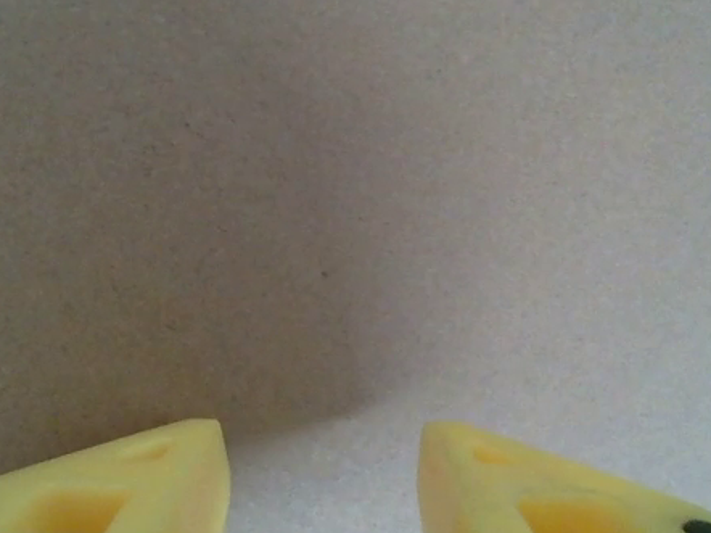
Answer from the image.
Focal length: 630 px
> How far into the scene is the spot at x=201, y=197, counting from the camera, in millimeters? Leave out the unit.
82
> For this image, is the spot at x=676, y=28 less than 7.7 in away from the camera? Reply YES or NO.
YES.
